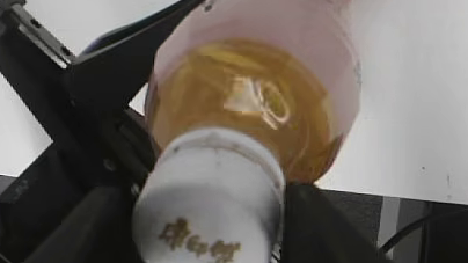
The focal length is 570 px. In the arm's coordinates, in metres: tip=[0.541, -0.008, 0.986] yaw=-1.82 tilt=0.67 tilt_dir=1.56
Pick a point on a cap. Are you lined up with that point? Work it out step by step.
Cap: pixel (209, 220)
Where the gripper would land if lowered straight down: (202, 227)
Gap right in the picture ~ 0.006 m
Gap up in the picture ~ 0.010 m
Picture right, in the arm's axes = (cos(yaw), sin(yaw)) = (cos(-1.82), sin(-1.82)) = (-0.247, -0.969)
Picture up, in the arm's axes = (-sin(yaw), cos(yaw)) = (0.969, -0.247)
Move = gap right * picture right + gap up * picture up = 0.006 * (-0.247, -0.969) + 0.010 * (0.969, -0.247) = (0.008, -0.008) m
Target = tip + move = (0.541, -0.008) + (0.008, -0.008) = (0.549, -0.016) m
Distance to move = sqrt(0.008**2 + (-0.008)**2) = 0.011 m
Lined up (within 0.02 m)? 0.011 < 0.02, so yes
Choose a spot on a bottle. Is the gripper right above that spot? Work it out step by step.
Bottle: pixel (279, 71)
Where the gripper would land if lowered straight down: (202, 227)
Gap right in the picture ~ -0.003 m
Gap up in the picture ~ 0.021 m
Picture right, in the arm's axes = (cos(yaw), sin(yaw)) = (cos(-1.82), sin(-1.82)) = (-0.247, -0.969)
Picture up, in the arm's axes = (-sin(yaw), cos(yaw)) = (0.969, -0.247)
Move = gap right * picture right + gap up * picture up = -0.003 * (-0.247, -0.969) + 0.021 * (0.969, -0.247) = (0.021, -0.002) m
Target = tip + move = (0.541, -0.008) + (0.021, -0.002) = (0.562, -0.010) m
Distance to move = sqrt(0.021**2 + (-0.002)**2) = 0.021 m
Lined up (within 0.02 m)? 0.021 >= 0.02, so no
